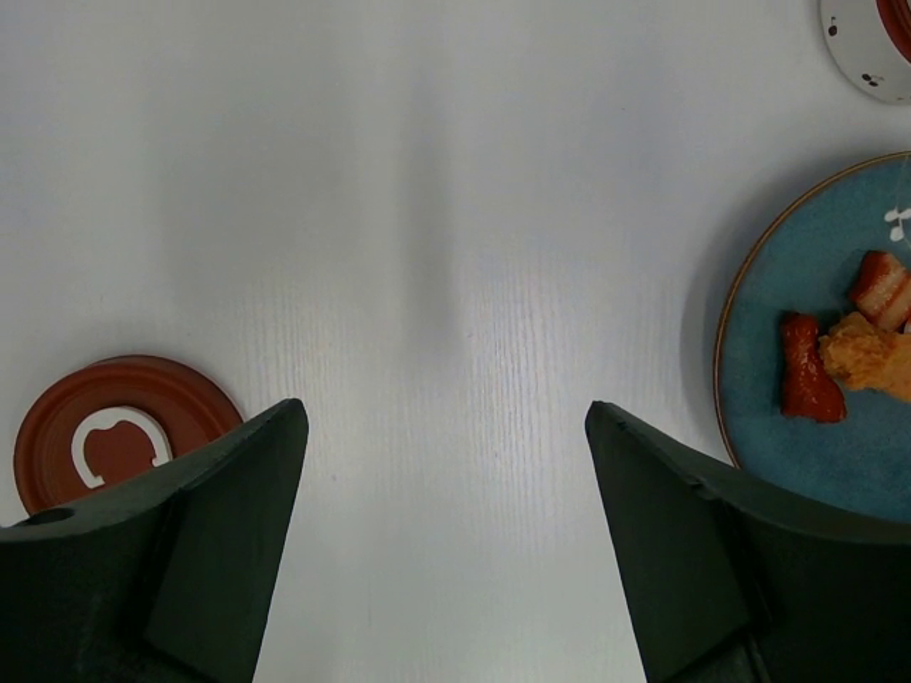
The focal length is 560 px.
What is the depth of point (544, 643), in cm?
33.3
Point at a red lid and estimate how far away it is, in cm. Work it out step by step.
Pixel: (128, 413)
Opposite edges: (15, 463), (206, 379)
Size in the image = sqrt((206 - 15)^2 + (463 - 379)^2) = 209 px
Actual size ≈ 10.4 cm
Depth = focal length * actual size / size in the image = 560 * 10.4 / 209 = 27.9 cm
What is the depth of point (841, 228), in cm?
29.2
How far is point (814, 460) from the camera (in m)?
0.313
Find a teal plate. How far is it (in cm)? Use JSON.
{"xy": [851, 463], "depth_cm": 31.6}
